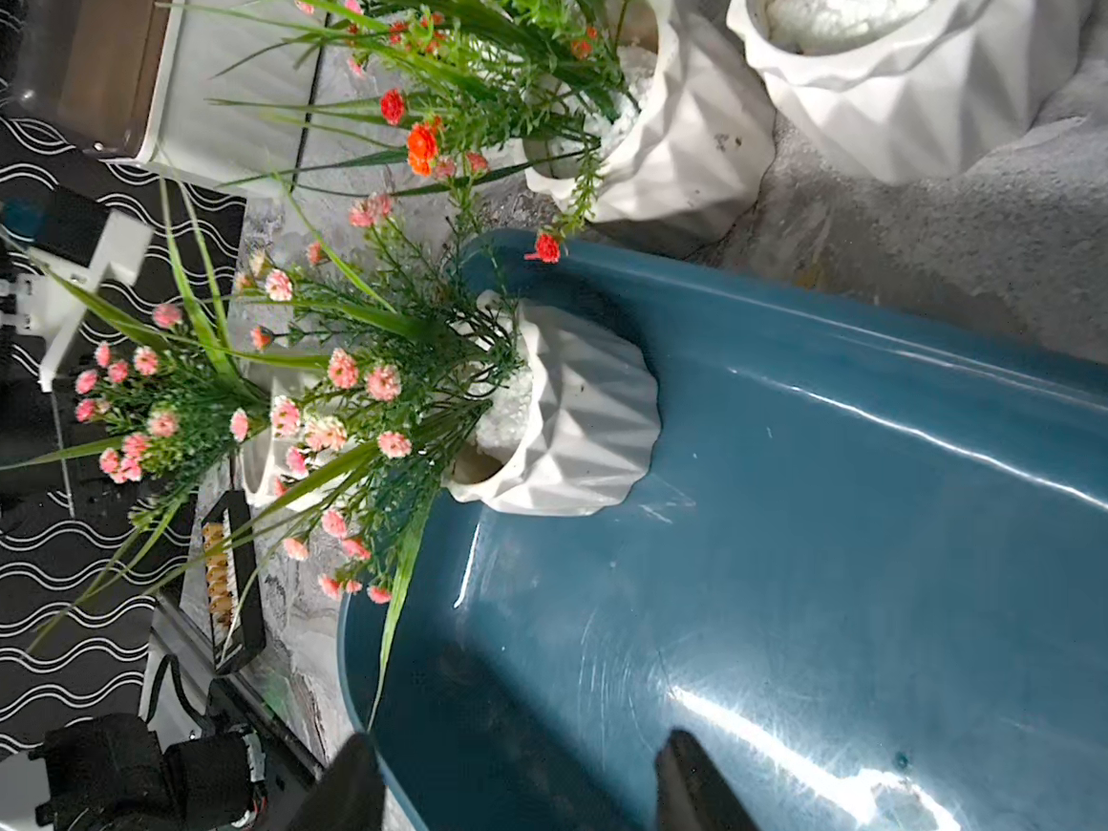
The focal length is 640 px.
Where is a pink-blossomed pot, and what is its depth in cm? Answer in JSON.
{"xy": [571, 472], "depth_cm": 27.4}
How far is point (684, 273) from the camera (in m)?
0.224
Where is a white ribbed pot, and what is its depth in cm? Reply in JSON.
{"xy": [903, 105], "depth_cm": 19.3}
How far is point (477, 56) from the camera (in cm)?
20.7
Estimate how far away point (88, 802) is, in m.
0.420
